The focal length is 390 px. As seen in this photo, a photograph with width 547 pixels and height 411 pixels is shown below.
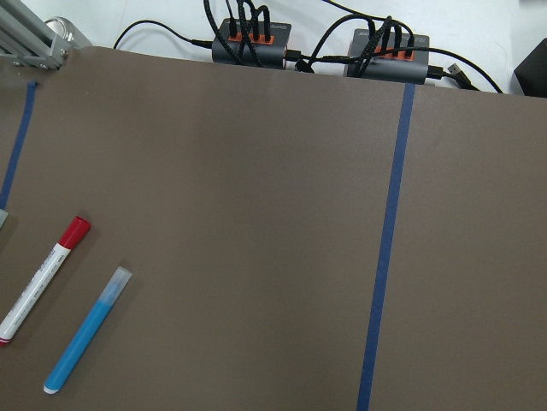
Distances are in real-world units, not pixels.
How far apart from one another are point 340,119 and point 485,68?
0.235 metres

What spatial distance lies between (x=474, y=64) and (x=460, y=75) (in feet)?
0.072

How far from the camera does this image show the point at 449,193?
1.217 ft

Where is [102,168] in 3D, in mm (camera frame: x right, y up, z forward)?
(-180, 38, 416)

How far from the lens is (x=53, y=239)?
409 millimetres

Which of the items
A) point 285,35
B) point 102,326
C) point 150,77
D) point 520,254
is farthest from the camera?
point 285,35

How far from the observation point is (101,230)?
0.404 m

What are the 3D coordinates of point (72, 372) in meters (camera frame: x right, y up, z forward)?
(-0.195, -0.162, 0.380)

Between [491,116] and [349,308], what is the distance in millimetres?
230

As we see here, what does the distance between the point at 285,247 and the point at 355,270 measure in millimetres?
68

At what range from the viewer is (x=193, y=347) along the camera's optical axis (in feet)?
1.223

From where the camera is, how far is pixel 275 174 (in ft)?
1.291

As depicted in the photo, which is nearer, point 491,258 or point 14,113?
point 491,258

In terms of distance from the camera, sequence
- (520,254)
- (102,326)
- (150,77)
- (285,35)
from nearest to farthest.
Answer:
(520,254)
(102,326)
(150,77)
(285,35)

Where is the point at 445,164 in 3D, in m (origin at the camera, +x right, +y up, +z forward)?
(0.164, 0.037, 0.376)

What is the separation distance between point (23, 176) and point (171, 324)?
0.751 ft

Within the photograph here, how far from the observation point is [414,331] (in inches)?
13.91

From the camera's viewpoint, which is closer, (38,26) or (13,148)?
(38,26)

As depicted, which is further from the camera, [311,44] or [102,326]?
[311,44]

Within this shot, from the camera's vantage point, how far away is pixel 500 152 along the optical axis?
372 millimetres

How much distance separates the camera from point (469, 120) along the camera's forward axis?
1.249ft

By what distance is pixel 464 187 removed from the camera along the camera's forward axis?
0.371 meters

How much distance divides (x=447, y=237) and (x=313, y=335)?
153mm
